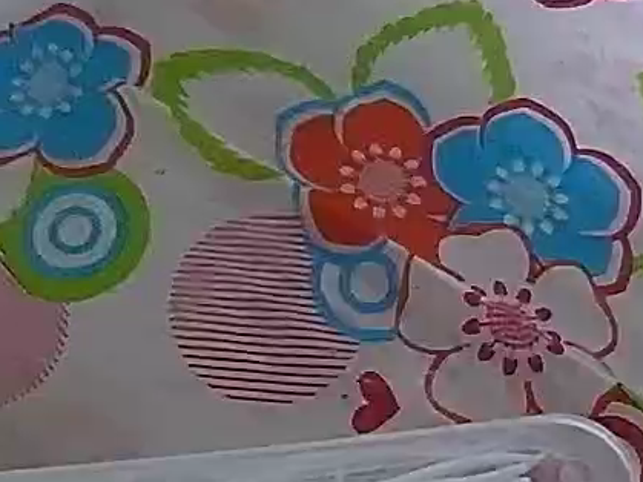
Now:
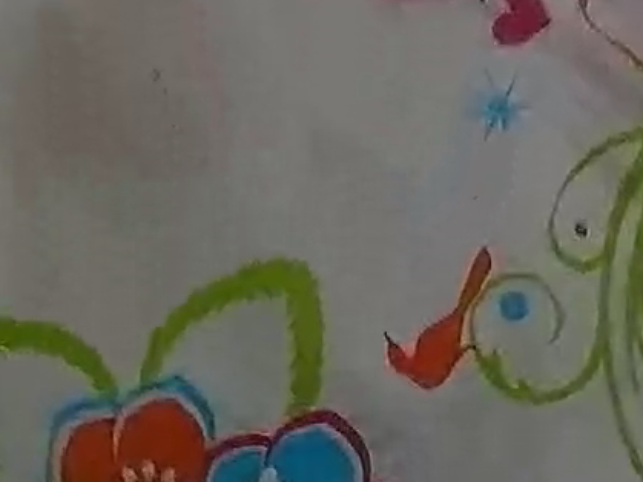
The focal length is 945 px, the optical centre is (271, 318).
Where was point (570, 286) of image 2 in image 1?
out of view
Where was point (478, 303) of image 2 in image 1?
out of view
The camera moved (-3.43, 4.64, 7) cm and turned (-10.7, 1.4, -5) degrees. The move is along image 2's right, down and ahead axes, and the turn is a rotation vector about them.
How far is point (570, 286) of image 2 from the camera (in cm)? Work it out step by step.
Same point in image 1: out of view, so can't triangulate
Depth ≈ 18.7 cm
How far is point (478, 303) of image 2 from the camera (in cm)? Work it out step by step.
Same point in image 1: out of view, so can't triangulate
Depth ≈ 18.5 cm
